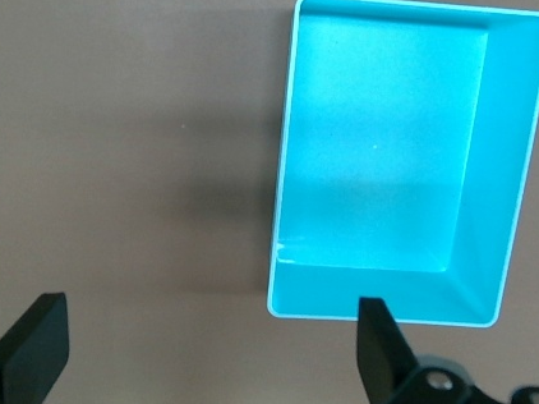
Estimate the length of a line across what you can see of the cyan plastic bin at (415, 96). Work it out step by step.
Physical size ≈ 24.9 cm
Edges: (282, 151), (526, 175)
Size in the image = √((526 - 282)² + (175 - 151)²) = 245 px
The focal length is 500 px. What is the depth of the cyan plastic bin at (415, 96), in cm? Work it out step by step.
Depth = focal length × physical size / size in the image = 500 × 24.9 / 245 = 50.8 cm
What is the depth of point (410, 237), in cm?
59.1
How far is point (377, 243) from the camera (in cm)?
59.1
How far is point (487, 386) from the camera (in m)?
0.642
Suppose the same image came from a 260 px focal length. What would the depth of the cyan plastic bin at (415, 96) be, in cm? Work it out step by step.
Depth = focal length × physical size / size in the image = 260 × 24.9 / 245 = 26.4 cm
